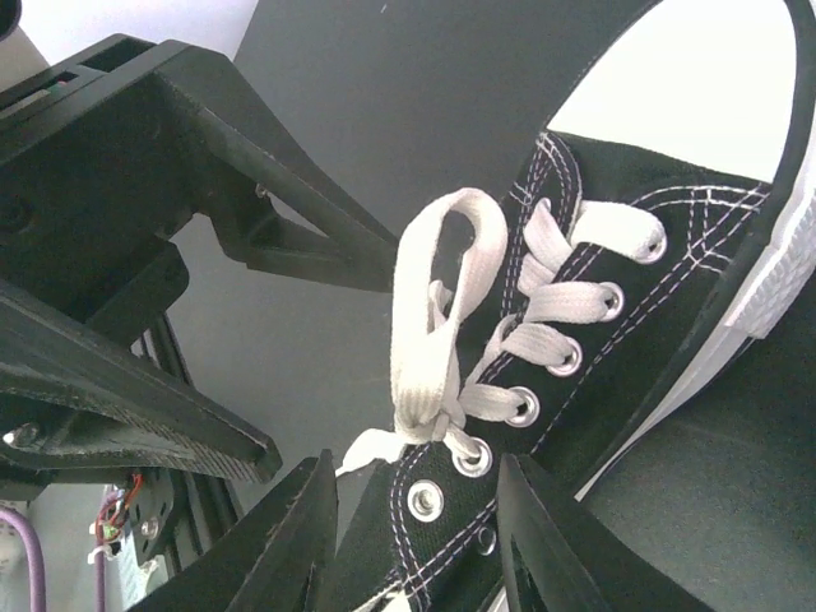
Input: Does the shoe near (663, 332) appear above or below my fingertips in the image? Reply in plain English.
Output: The shoe near (663, 332) appears above the fingertips in the image.
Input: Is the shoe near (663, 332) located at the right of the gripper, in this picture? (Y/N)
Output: Y
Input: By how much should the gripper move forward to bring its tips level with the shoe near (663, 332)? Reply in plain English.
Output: The remaining forward travel before the fingers are even with the shoe near (663, 332) is 35 millimetres.
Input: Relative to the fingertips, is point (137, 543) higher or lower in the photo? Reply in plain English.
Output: Point (137, 543) is lower in the photo.
